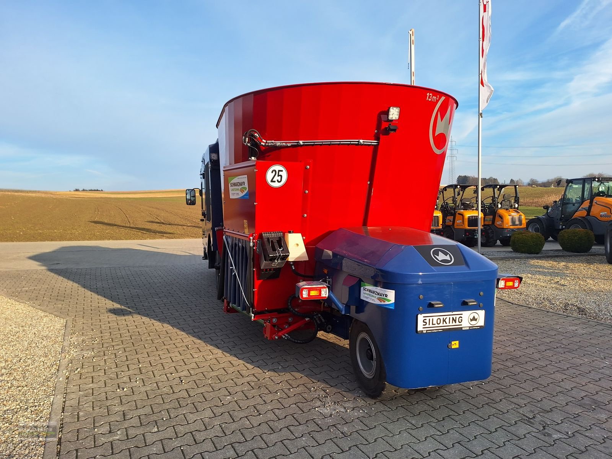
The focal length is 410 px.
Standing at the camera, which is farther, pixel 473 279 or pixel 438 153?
pixel 438 153

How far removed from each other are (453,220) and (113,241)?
14.3m

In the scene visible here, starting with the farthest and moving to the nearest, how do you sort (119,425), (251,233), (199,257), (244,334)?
(199,257), (244,334), (251,233), (119,425)

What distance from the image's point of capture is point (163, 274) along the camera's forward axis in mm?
10594

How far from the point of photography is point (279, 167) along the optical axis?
13.9 ft

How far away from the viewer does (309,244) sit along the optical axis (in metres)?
4.56

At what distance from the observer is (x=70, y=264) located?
12.1 m

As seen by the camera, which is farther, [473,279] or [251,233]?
[251,233]

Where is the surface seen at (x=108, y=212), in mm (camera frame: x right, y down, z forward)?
(-18211, -1537, 37625)

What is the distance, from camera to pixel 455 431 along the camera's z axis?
3.26 m

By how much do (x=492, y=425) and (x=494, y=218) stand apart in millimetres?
13342

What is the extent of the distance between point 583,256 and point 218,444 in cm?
1344

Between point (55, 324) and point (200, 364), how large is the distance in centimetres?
293

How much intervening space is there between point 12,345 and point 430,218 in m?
5.50

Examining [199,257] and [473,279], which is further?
[199,257]

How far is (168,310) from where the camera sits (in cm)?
711

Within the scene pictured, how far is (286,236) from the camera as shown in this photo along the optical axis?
14.4 feet

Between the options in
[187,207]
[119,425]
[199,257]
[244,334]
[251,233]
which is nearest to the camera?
[119,425]

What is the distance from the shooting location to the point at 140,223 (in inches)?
1099

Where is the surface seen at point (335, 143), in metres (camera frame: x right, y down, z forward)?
(0.31, -0.91, 4.32)

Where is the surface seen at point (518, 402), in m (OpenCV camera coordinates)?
(1.95, 1.59, 3.73)

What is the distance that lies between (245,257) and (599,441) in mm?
3585

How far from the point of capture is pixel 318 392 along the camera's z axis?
12.9ft
